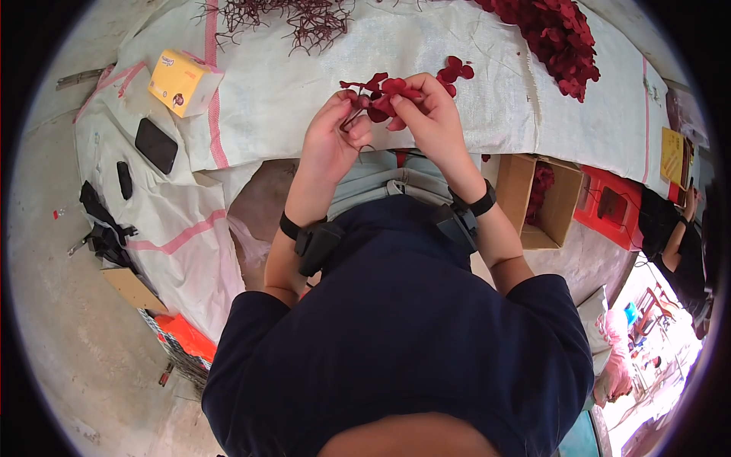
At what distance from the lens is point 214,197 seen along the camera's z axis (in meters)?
0.59

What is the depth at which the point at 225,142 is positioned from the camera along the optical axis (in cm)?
34.1

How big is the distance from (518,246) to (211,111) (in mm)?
565

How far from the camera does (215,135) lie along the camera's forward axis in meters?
0.33

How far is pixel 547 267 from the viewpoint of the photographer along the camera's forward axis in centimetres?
109.9

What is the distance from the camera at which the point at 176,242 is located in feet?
1.68

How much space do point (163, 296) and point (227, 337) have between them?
73.2 cm

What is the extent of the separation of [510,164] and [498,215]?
0.70 meters

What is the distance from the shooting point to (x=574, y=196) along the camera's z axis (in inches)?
27.17

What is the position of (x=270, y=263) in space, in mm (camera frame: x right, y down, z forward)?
(-131, 37, 307)

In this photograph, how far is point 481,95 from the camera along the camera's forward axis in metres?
0.29

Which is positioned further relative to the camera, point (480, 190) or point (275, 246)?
point (275, 246)

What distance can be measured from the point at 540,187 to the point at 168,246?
1.47 metres

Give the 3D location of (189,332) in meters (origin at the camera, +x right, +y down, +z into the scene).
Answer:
(-0.641, 0.353, 0.622)

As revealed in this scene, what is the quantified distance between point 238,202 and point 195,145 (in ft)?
2.60

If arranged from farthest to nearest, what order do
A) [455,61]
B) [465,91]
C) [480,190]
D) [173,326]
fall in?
[173,326]
[465,91]
[455,61]
[480,190]

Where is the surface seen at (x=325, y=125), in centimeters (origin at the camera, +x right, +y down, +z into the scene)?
(-3.9, -11.1, 21.3)

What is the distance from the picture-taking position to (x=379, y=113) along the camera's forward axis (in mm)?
241

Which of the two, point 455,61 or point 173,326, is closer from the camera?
point 455,61

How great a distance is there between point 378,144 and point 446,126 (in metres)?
0.16

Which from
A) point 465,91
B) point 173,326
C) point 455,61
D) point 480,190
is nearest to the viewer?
point 480,190

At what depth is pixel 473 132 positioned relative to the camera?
0.32m
